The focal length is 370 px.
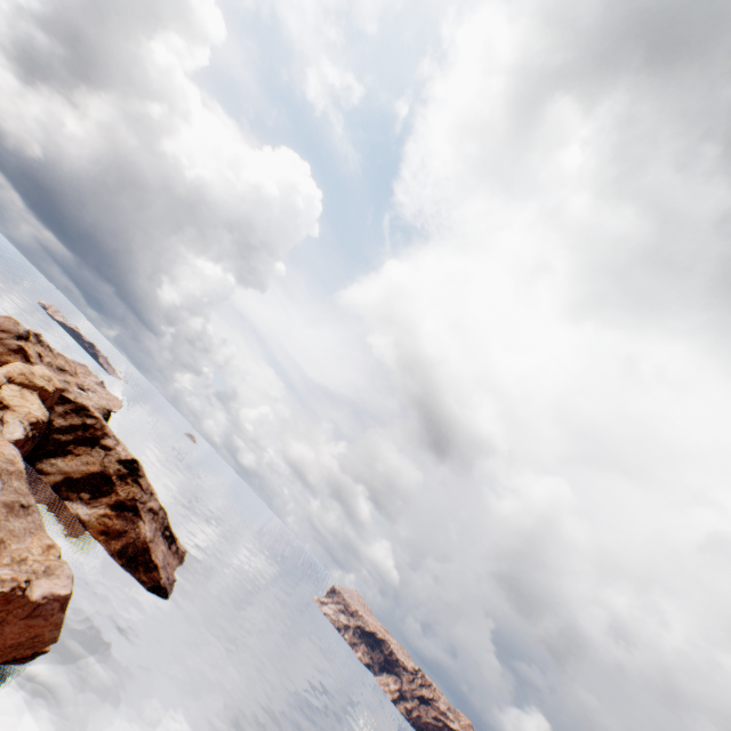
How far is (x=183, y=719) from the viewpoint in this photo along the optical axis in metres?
39.3

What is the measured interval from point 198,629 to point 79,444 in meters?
34.8

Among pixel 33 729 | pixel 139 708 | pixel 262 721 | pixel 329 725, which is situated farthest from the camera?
pixel 329 725

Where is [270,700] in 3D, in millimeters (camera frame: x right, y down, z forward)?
(-15395, 54114, 59000)

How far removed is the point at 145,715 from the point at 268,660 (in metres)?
43.1

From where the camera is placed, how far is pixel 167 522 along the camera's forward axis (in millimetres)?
67000

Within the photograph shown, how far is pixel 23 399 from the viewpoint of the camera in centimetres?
4778

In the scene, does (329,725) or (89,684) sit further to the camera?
(329,725)

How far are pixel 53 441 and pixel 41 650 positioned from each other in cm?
3798

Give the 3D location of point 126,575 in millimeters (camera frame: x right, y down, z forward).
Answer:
(-34207, 29962, 52250)

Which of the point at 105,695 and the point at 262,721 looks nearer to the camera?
the point at 105,695

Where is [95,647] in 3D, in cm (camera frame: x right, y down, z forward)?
(-2723, 2838, 3684)

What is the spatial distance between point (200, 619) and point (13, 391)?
45.0 metres

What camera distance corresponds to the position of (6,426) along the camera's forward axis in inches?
1722

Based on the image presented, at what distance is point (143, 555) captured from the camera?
181 ft

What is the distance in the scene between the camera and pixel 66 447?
5731 centimetres

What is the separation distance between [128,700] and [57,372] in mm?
62634

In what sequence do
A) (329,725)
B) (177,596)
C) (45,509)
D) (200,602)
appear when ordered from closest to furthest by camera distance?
(45,509) → (177,596) → (200,602) → (329,725)

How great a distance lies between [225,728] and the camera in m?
44.1

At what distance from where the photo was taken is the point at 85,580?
43594mm

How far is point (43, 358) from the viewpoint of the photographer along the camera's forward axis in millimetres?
66625

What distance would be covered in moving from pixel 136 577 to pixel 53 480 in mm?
18947

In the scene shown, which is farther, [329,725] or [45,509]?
[329,725]
